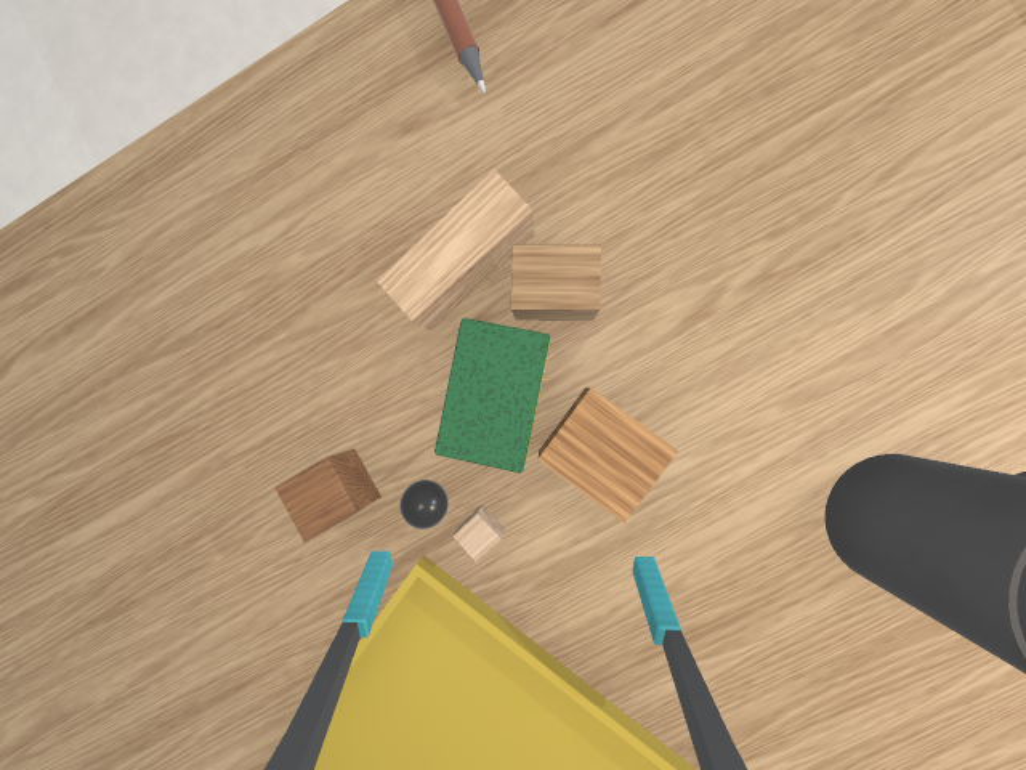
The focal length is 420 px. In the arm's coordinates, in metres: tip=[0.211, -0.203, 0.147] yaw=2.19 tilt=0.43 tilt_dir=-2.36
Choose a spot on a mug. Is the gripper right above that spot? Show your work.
Mug: at (940, 543)
Going straight down, the gripper lands at: (530, 472)
Error right in the image: about 0.193 m
Error up in the image: about -0.010 m
Image right, in the arm's axes = (cos(yaw), sin(yaw)) = (cos(2.19), sin(2.19)) = (-0.580, 0.814)
Image up, in the arm's axes = (-sin(yaw), cos(yaw)) = (-0.814, -0.580)
Move = error right * image right + error up * image up = 0.193 * (-0.580, 0.814) + (-0.010) * (-0.814, -0.580) = (-0.104, 0.163) m
Target = tip + move = (0.211, -0.203) + (-0.104, 0.163) = (0.107, -0.040) m
Distance to move = sqrt((-0.104)^2 + 0.163^2) = 0.193 m
Lined up (within 0.02 m)? 0.193 >= 0.02, so no
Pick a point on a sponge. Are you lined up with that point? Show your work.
Sponge: at (492, 395)
Going straight down, the gripper lands at: (530, 472)
Error right in the image: about -0.022 m
Error up in the image: about 0.053 m
Image right, in the arm's axes = (cos(yaw), sin(yaw)) = (cos(2.19), sin(2.19)) = (-0.580, 0.814)
Image up, in the arm's axes = (-sin(yaw), cos(yaw)) = (-0.814, -0.580)
Move = error right * image right + error up * image up = -0.022 * (-0.580, 0.814) + 0.053 * (-0.814, -0.580) = (-0.030, -0.049) m
Target = tip + move = (0.211, -0.203) + (-0.030, -0.049) = (0.181, -0.252) m
Distance to move = sqrt((-0.030)^2 + (-0.049)^2) = 0.057 m
Lined up (within 0.02 m)? 0.057 >= 0.02, so no
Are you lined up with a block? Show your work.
Block: at (478, 533)
Going straight down, the gripper lands at: (530, 472)
Error right in the image: about -0.031 m
Error up in the image: about -0.035 m
Image right, in the arm's axes = (cos(yaw), sin(yaw)) = (cos(2.19), sin(2.19)) = (-0.580, 0.814)
Image up, in the arm's axes = (-sin(yaw), cos(yaw)) = (-0.814, -0.580)
Move = error right * image right + error up * image up = -0.031 * (-0.580, 0.814) + (-0.035) * (-0.814, -0.580) = (0.046, -0.005) m
Target = tip + move = (0.211, -0.203) + (0.046, -0.005) = (0.257, -0.208) m
Distance to move = sqrt(0.046^2 + (-0.005)^2) = 0.046 m
Lined up (within 0.02 m)? 0.046 >= 0.02, so no
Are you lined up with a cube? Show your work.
Cube: at (327, 493)
Going straight down, the gripper lands at: (530, 472)
Error right in the image: about -0.124 m
Error up in the image: about -0.010 m
Image right, in the arm's axes = (cos(yaw), sin(yaw)) = (cos(2.19), sin(2.19)) = (-0.580, 0.814)
Image up, in the arm's axes = (-sin(yaw), cos(yaw)) = (-0.814, -0.580)
Move = error right * image right + error up * image up = -0.124 * (-0.580, 0.814) + (-0.010) * (-0.814, -0.580) = (0.080, -0.095) m
Target = tip + move = (0.211, -0.203) + (0.080, -0.095) = (0.291, -0.298) m
Distance to move = sqrt(0.080^2 + (-0.095)^2) = 0.124 m
Lined up (within 0.02 m)? 0.124 >= 0.02, so no
